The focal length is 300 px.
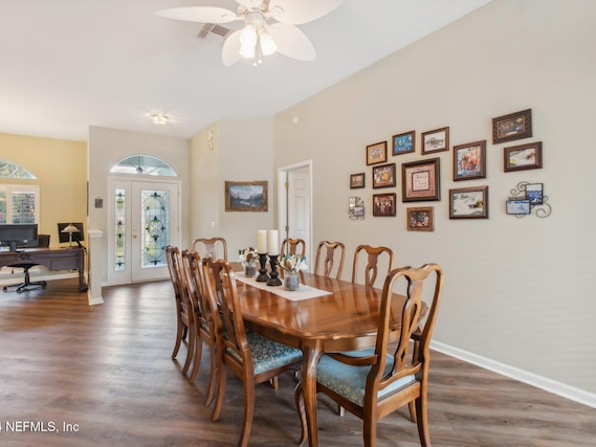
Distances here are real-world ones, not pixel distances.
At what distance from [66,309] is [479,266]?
502 centimetres

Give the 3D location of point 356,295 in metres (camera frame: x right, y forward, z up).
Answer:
(0.39, 1.99, -0.48)

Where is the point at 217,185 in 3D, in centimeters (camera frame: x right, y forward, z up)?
(-136, 500, 63)

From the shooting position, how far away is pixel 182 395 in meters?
2.09

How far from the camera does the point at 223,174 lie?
4971 mm

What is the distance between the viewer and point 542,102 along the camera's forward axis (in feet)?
6.96

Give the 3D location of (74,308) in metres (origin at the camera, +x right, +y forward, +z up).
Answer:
(-3.10, 4.14, -1.18)

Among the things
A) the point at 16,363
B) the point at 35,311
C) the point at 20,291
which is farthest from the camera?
the point at 20,291

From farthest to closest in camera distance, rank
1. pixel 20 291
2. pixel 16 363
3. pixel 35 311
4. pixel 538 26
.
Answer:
pixel 20 291
pixel 35 311
pixel 16 363
pixel 538 26

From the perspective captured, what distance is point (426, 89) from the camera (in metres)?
2.81

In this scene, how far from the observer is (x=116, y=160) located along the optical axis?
5.50 metres

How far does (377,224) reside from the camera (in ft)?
10.8

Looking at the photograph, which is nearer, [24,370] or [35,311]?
[24,370]

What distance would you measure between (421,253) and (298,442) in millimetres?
1937

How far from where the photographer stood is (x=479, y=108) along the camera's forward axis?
245 centimetres

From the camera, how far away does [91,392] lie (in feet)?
6.94

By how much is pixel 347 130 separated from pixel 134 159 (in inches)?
170

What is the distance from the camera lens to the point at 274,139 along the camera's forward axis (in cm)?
497

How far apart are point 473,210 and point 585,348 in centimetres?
115

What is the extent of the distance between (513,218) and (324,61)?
239 centimetres

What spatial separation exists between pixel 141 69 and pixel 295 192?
2644 mm

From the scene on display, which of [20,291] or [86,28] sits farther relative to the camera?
[20,291]

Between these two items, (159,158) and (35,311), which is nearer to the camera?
(35,311)
